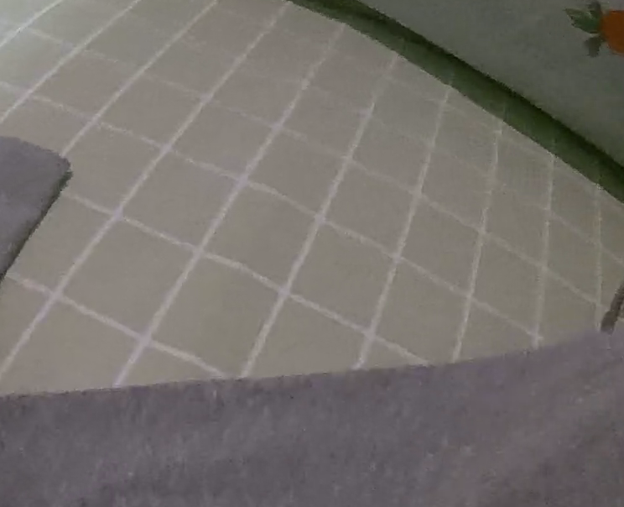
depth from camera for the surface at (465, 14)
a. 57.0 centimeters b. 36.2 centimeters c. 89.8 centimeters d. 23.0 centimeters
b
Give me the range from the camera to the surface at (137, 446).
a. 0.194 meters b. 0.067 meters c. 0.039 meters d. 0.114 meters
a
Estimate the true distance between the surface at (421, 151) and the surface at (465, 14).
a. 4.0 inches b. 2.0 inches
a
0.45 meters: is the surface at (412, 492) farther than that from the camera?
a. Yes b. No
b
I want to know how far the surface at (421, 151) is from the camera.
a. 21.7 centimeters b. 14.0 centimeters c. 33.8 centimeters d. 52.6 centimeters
c
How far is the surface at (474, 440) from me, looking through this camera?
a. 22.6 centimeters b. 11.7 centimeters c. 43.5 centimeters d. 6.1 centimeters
a
